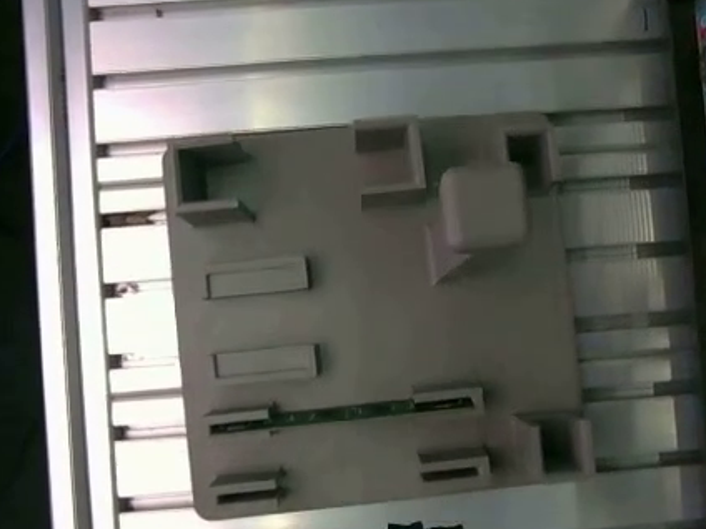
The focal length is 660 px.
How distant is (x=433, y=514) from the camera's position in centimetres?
35.7

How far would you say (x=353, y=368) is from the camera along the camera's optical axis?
1.179 ft

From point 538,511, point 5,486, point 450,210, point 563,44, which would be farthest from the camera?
point 5,486

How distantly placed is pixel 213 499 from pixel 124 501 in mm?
68

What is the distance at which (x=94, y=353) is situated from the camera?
37.2 centimetres

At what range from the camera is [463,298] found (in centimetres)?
36.3

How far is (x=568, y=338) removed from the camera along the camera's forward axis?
361 millimetres

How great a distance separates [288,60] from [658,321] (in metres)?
0.259

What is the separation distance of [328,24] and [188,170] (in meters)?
0.120

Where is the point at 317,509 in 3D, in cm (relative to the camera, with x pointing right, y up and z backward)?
(-2.0, -13.5, -35.5)

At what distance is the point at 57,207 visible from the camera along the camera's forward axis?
38.1 centimetres

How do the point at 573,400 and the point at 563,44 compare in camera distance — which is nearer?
the point at 573,400

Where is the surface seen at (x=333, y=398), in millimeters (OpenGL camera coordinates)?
(-10, -73, -358)

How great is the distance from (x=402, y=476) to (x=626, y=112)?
0.244 metres

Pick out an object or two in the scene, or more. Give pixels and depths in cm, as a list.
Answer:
- gray holder plate (353, 295): 36.3 cm
- ribbed aluminium table (353, 30): 38.6 cm

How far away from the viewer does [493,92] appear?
380 millimetres

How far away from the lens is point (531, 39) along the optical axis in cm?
38.2
